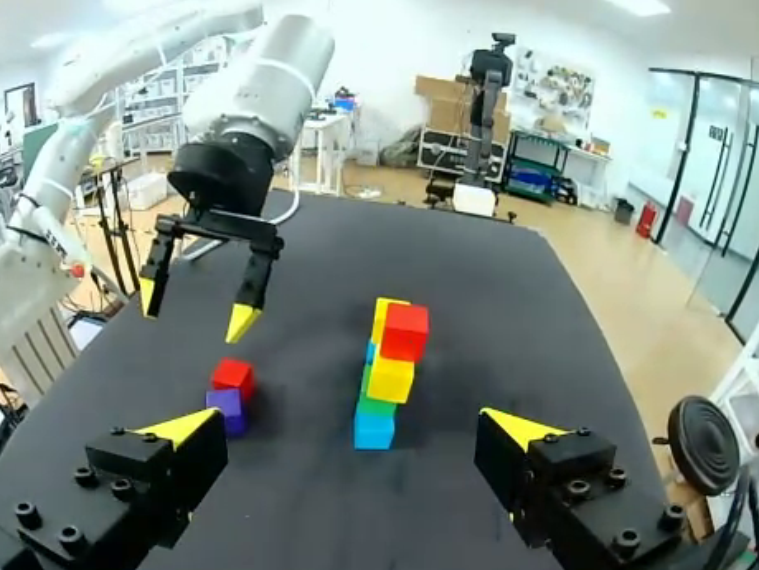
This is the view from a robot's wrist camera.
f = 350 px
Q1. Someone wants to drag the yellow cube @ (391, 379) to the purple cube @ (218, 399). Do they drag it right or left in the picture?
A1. left

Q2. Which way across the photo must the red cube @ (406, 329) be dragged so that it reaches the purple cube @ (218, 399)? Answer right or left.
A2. left

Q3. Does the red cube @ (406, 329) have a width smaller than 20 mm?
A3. no

